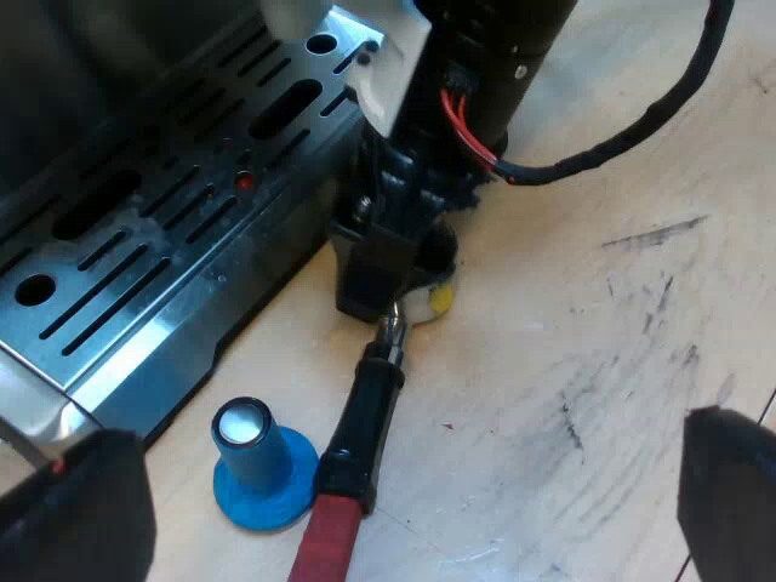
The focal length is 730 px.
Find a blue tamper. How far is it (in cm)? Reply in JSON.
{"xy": [264, 467], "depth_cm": 31.2}
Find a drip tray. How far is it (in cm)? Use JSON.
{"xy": [154, 237], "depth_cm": 37.2}
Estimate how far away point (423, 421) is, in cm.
37.2
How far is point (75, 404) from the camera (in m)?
0.324
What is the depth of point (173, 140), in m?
0.411
